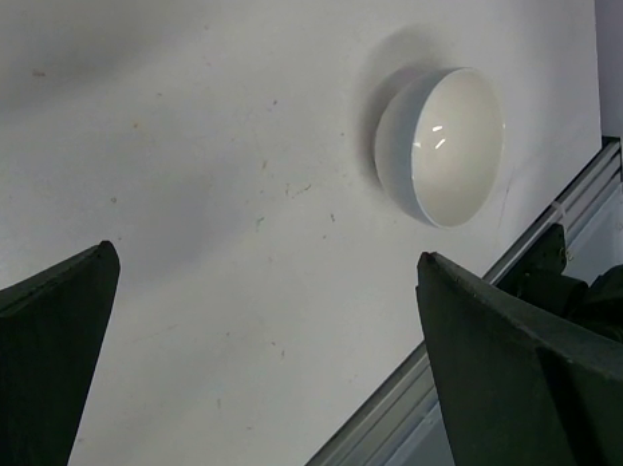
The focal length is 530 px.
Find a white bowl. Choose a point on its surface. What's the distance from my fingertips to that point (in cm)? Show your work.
Where the fingertips would meet: at (265, 261), depth ~ 14.9 cm
White bowl: at (438, 141), depth ~ 43.0 cm
Ahead = object depth - fingertip depth = 43.0 - 14.9 = 28.1 cm
Right of the fingertips ~ 13.1 cm
Down from the fingertips ~ -6.5 cm
Total distance = sqrt(ahead**2 + right**2 + down**2) = sqrt(28.1**2 + 13.1**2 + (-6.5)**2) = 31.7 cm
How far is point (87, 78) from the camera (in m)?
0.270
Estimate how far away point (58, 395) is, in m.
0.113
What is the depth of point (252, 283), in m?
0.363
